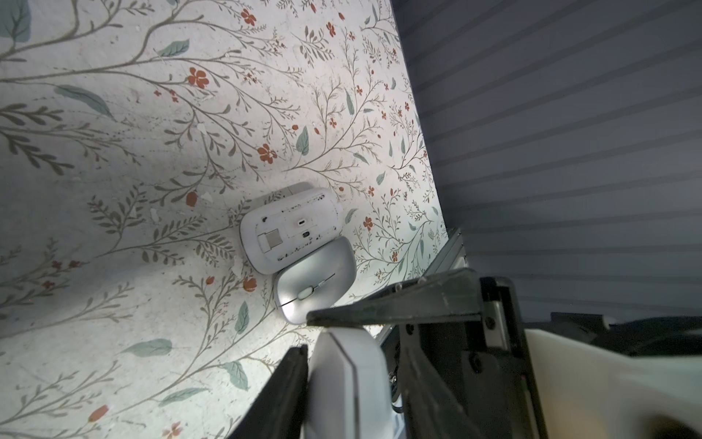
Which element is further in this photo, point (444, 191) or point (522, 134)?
point (444, 191)

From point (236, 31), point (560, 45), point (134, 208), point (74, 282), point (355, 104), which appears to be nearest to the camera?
point (74, 282)

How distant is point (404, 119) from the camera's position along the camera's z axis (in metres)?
0.460

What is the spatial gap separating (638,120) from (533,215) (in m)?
0.199

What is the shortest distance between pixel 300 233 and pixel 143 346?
12.9cm

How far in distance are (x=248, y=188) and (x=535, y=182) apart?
0.536 meters

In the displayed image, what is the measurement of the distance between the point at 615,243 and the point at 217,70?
2.183 ft

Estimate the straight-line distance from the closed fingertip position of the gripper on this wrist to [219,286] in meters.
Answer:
0.145

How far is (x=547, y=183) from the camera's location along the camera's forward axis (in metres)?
0.482

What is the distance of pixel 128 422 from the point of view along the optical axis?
0.491 feet

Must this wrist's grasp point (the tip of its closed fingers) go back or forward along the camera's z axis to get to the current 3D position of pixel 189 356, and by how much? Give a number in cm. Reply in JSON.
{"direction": "forward", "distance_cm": 8.1}

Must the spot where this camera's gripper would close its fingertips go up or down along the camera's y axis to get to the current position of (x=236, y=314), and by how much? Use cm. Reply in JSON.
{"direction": "down", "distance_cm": 2.3}

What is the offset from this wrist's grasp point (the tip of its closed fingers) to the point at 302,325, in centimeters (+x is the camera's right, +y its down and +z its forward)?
(-4.8, 5.0, 15.4)

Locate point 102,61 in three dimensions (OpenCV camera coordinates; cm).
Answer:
(-16.0, -9.5, 15.8)

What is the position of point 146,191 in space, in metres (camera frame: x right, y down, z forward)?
(-0.139, -0.017, 0.168)

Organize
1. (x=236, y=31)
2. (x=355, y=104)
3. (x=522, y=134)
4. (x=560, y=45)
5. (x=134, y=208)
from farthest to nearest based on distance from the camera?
(x=522, y=134)
(x=560, y=45)
(x=355, y=104)
(x=236, y=31)
(x=134, y=208)

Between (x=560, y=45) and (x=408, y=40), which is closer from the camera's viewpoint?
(x=560, y=45)

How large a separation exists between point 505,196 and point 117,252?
0.614m

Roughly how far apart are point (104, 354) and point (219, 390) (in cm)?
7.9

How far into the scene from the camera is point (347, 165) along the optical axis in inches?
12.88

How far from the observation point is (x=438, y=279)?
114 mm

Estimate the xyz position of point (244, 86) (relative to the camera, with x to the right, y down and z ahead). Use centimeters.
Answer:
(-9.9, -11.5, 22.9)

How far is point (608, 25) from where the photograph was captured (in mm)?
374

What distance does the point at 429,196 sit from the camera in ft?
1.661

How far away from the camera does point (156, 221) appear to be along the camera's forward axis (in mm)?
170

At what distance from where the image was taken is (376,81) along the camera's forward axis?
1.316 feet

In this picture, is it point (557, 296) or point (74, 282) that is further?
point (557, 296)
